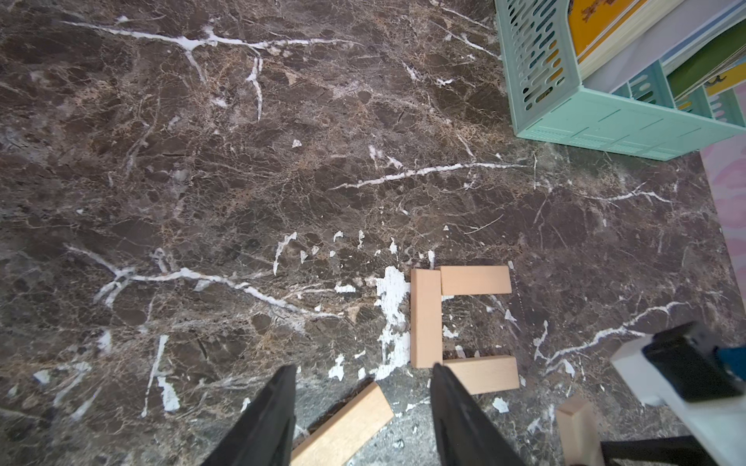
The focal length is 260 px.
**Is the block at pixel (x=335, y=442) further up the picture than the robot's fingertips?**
No.

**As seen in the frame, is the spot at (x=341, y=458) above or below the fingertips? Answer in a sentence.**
In the frame, the spot at (x=341, y=458) is below the fingertips.

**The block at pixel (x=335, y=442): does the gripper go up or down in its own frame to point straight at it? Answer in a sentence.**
In the gripper's frame, pointing straight at the block at pixel (x=335, y=442) requires the gripper to move down.

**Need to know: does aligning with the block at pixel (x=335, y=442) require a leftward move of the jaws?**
Yes

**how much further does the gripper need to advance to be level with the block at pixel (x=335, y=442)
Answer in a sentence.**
The remaining forward travel before the fingers are even with the block at pixel (x=335, y=442) is 5.8 cm.

